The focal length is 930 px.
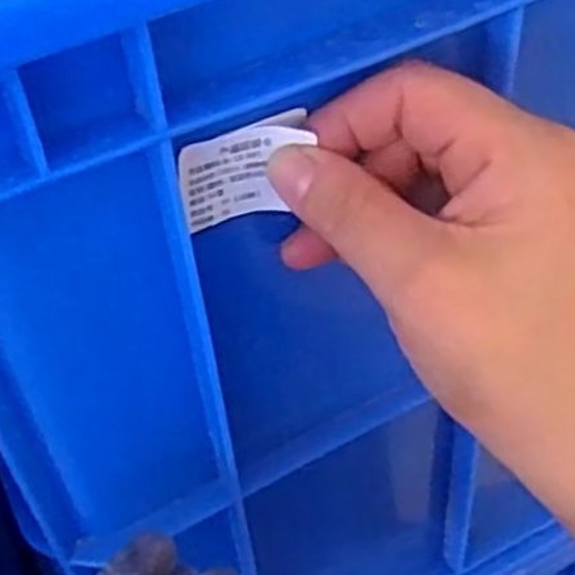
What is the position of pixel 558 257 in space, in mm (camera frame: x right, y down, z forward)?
(67, -7, 233)

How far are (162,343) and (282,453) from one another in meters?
0.09

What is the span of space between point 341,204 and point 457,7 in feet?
0.21

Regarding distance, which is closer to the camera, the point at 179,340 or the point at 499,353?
the point at 499,353

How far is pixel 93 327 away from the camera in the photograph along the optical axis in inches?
10.99

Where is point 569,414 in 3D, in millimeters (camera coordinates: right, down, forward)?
(70, 31, 238)

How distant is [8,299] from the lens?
0.836 feet

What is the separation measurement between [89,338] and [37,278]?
0.107 feet

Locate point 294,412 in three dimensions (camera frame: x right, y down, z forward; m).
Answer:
(0.003, 0.047, 0.352)

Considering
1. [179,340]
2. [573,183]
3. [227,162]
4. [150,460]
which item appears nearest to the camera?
[573,183]

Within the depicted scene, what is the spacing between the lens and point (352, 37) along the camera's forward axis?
243 mm

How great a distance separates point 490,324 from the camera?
23.2 centimetres

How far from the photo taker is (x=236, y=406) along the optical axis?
336 mm

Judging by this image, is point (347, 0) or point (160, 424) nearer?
point (347, 0)

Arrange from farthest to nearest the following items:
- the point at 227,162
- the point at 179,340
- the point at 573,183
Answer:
the point at 179,340
the point at 227,162
the point at 573,183

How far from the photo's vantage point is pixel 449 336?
234 millimetres

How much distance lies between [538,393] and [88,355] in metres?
0.13

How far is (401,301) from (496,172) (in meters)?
0.04

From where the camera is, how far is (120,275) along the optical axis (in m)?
0.27

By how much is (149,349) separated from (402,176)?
9.7 cm

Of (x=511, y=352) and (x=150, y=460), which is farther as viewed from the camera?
(x=150, y=460)

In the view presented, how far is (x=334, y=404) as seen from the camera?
35.9cm

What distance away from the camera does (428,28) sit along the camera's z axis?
245 millimetres
